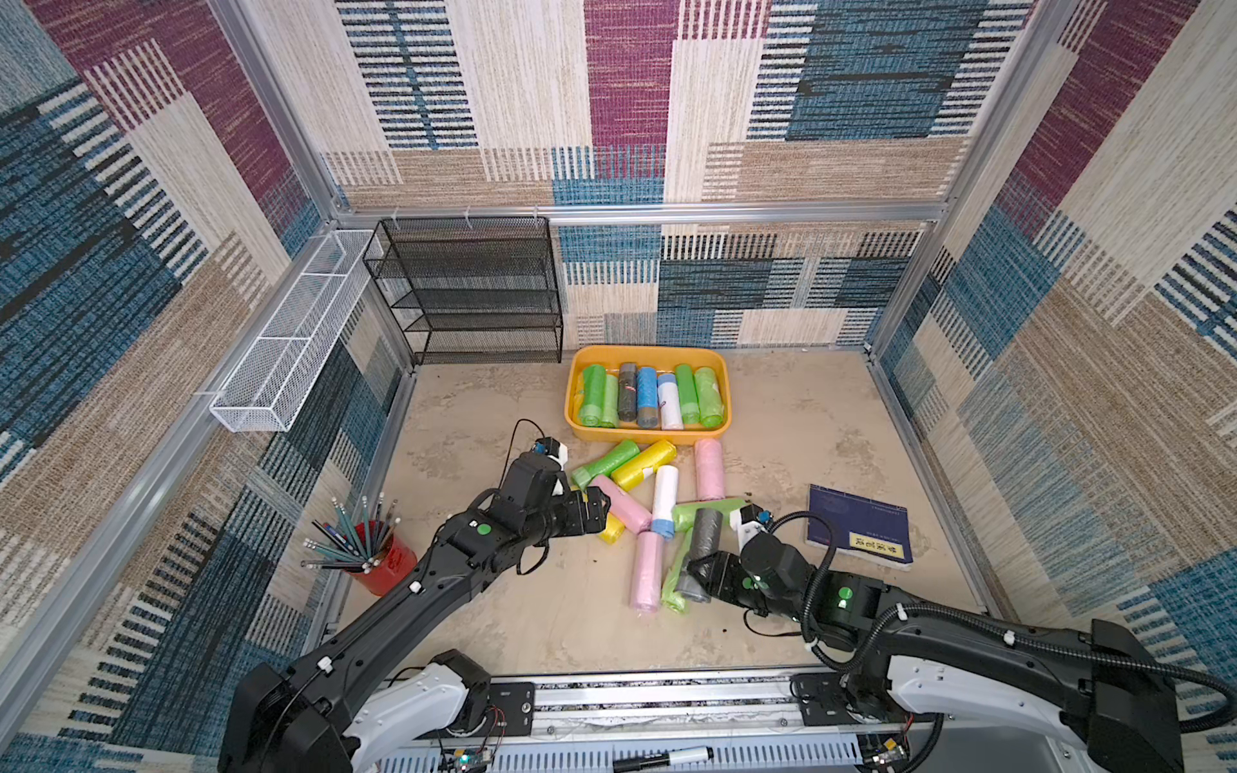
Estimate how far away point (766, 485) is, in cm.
100.0
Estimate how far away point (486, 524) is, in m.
0.577
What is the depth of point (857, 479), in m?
1.003
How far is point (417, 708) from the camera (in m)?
0.559
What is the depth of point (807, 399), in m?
1.141
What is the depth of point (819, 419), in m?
1.109
